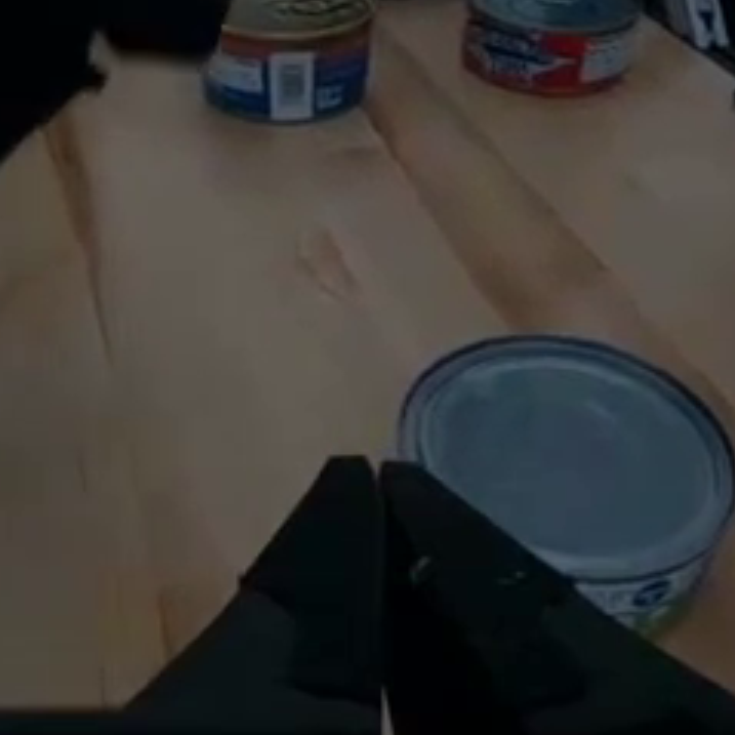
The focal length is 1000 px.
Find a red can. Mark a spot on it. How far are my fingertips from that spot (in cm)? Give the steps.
Where the fingertips would meet: at (394, 515), depth ≈ 11.0 cm
Red can: at (552, 13), depth ≈ 48.1 cm
Ahead = object depth - fingertip depth = 48.1 - 11.0 = 37.1 cm
Right of the fingertips ≈ 11.1 cm
Down from the fingertips ≈ -17.8 cm
Total distance = √(ahead² + right² + down²) = √(37.1² + 11.1² + (-17.8)²) = 42.6 cm
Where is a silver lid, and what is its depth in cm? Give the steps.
Position in the image: (552, 425)
Edges: (453, 355), (712, 546)
Size in the image = √((712 - 453)² + (546 - 355)²) = 322 px
Real size ≈ 8.2 cm
Depth = focal length · real size / size in the image = 1000 · 8.2 / 322 = 25.5 cm
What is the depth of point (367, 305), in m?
0.355
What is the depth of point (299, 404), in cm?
31.5
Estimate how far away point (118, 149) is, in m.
0.441
